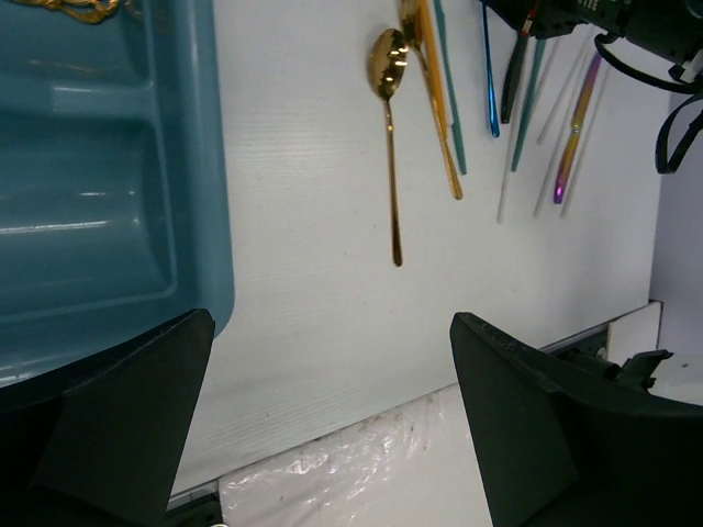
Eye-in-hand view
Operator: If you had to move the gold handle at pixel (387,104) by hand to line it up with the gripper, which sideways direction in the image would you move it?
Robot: Left
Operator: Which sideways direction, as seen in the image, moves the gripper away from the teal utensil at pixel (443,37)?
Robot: Left
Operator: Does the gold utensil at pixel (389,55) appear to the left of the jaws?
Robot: No
